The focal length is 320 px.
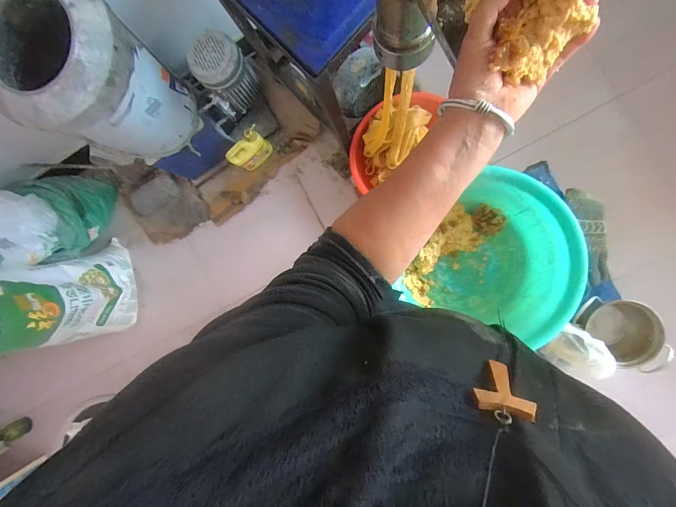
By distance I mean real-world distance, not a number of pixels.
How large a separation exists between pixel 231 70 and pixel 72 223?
0.863 meters

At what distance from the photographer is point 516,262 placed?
32.87 inches

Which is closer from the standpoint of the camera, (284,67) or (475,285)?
(475,285)

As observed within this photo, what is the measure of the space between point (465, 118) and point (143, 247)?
1590mm

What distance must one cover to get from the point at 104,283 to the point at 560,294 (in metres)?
1.573

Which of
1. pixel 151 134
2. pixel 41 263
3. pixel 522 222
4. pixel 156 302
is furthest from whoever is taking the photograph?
pixel 156 302

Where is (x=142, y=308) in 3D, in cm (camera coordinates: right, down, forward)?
(-91.8, 25.7, 150.3)

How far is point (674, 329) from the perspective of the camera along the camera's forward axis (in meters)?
1.324

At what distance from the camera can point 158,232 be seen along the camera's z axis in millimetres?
1481

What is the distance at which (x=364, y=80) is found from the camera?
1.022 metres

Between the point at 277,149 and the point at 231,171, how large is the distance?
22.2 centimetres

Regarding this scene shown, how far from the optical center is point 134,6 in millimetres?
1010

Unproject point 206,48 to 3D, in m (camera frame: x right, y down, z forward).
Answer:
(-0.402, -0.627, 0.981)

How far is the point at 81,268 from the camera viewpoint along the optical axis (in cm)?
127.2

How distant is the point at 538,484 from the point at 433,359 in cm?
6.9

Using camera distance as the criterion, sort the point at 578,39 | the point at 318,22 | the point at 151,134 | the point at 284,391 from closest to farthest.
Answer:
the point at 284,391 → the point at 578,39 → the point at 318,22 → the point at 151,134

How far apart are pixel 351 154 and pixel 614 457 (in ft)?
3.591

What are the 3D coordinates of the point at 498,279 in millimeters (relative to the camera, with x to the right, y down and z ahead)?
(430, 69, 855)

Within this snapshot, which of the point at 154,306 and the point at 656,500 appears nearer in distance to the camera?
the point at 656,500

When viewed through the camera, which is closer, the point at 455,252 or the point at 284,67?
the point at 455,252

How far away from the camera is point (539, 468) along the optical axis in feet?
0.462

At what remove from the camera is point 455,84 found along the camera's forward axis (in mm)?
296

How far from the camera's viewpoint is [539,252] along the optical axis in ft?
2.546
